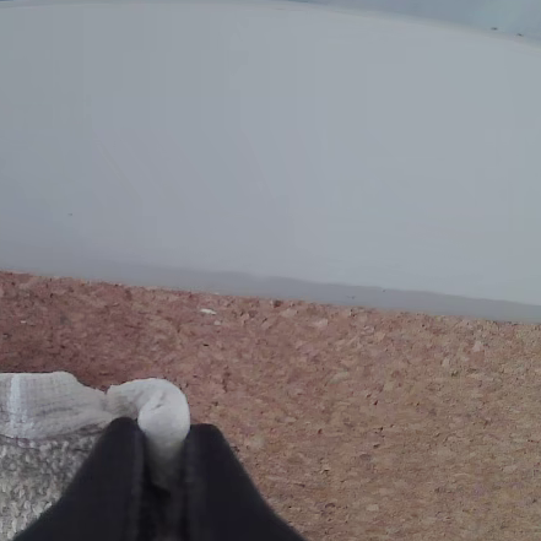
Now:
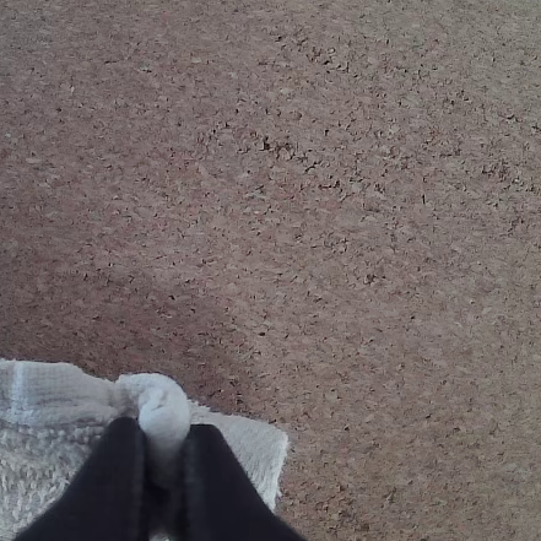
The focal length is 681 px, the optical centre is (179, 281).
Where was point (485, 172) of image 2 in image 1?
out of view
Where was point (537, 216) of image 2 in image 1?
out of view
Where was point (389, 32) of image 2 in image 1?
out of view
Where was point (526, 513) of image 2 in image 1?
out of view
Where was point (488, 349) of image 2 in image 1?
out of view
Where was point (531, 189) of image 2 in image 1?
out of view
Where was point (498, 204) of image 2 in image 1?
out of view
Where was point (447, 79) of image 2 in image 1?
out of view
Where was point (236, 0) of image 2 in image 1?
out of view
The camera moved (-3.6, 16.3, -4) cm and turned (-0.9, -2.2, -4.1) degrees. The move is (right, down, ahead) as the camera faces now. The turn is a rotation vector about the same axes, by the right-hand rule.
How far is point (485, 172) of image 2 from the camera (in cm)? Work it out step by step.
In image 1: out of view, so can't triangulate
Estimated depth: about 13.3 cm
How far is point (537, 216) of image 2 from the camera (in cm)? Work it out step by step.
In image 1: out of view, so can't triangulate
Estimated depth: about 13.1 cm
